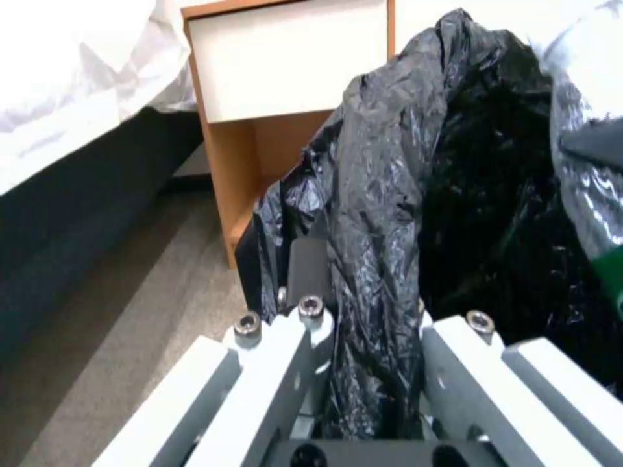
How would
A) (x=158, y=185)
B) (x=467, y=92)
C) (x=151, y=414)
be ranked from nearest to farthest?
(x=151, y=414), (x=467, y=92), (x=158, y=185)

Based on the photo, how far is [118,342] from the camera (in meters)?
0.65

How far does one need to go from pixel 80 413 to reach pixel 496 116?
676 millimetres

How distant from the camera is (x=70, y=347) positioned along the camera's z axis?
2.156ft

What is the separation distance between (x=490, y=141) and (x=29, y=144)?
44.2 centimetres

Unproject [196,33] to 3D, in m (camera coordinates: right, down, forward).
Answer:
(-0.215, -0.285, 0.601)

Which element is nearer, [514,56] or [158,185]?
[514,56]

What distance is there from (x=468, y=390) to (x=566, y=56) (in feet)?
0.47

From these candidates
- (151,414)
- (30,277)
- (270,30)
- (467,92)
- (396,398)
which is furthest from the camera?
(270,30)

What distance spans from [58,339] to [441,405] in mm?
836

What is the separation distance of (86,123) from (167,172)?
299 millimetres

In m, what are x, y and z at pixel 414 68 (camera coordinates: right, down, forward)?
(0.039, -0.046, 0.119)

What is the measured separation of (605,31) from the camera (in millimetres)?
142

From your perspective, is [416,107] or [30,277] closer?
[416,107]

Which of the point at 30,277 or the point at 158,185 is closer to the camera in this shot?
the point at 30,277

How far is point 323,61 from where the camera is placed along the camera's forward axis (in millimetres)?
590

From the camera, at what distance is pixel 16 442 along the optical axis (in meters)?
0.51

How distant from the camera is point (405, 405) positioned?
86 millimetres

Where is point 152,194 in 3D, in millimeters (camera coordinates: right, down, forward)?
(-327, -59, 657)

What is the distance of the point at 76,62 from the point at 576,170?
0.50 meters

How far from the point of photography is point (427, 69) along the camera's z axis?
11.8 cm

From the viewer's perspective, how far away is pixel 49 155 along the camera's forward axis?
36.9 cm

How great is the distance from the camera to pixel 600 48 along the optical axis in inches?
5.56
